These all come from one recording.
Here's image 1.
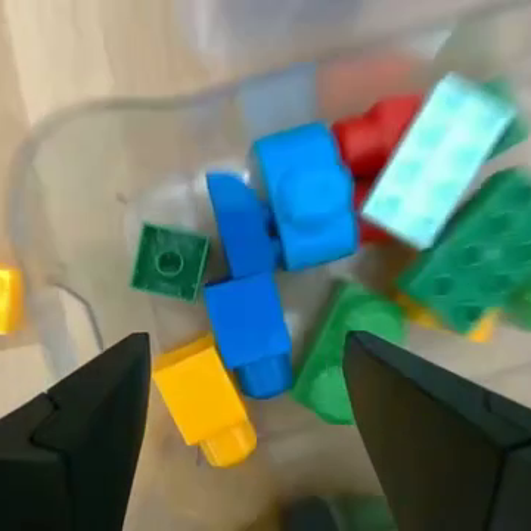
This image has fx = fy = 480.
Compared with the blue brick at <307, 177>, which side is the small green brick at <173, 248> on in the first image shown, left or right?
left
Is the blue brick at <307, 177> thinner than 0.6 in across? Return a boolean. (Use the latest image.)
false
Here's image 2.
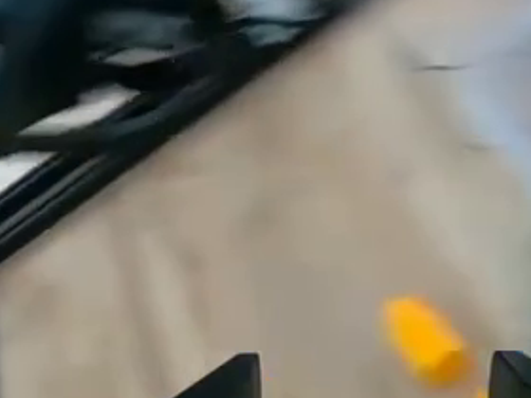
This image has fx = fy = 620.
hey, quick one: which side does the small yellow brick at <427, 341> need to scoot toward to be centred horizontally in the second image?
left
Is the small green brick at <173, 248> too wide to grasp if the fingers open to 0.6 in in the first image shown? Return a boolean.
true
